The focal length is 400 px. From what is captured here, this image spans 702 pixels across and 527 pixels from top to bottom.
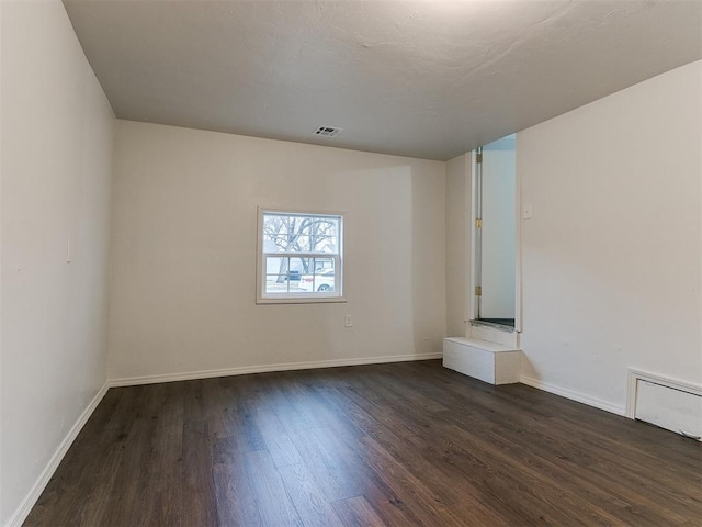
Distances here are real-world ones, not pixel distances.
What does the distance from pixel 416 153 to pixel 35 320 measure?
12.7 ft

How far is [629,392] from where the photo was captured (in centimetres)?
288

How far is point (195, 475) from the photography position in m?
2.01

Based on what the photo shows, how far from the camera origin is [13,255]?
1.52 meters

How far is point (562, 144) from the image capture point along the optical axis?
3.42 metres

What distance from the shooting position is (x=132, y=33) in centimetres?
227

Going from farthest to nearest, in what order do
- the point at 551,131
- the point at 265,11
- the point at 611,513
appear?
the point at 551,131 → the point at 265,11 → the point at 611,513

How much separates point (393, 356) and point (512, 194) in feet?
7.66

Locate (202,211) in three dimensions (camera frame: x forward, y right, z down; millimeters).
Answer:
(3863, -1439, -505)

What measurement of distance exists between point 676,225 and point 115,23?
363cm

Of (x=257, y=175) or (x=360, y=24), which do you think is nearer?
(x=360, y=24)

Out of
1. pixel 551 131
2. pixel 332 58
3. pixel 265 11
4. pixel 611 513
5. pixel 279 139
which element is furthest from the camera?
pixel 279 139

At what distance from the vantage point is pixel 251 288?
4023 mm

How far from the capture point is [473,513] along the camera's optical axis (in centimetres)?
171

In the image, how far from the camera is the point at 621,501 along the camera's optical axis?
182 centimetres

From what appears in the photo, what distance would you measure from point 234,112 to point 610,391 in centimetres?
374

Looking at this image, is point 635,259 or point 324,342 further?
point 324,342

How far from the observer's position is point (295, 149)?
4242 mm

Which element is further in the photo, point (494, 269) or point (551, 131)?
point (494, 269)

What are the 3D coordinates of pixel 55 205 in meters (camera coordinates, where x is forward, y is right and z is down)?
(1.99, -1.47, -0.29)

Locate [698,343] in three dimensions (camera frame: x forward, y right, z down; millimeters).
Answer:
(2514, 2188, 501)

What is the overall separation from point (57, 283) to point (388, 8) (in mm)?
2214

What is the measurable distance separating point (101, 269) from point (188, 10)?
2125 mm
